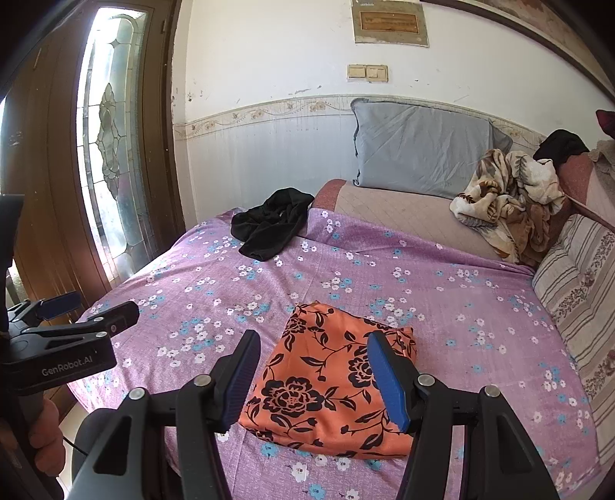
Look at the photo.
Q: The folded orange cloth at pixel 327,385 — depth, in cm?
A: 30.2
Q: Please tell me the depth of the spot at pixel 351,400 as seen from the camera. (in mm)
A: 275
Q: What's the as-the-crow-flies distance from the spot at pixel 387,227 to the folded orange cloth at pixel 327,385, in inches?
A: 21.3
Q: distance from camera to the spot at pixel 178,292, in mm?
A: 575
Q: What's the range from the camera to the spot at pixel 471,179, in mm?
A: 681
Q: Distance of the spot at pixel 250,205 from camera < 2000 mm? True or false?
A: true
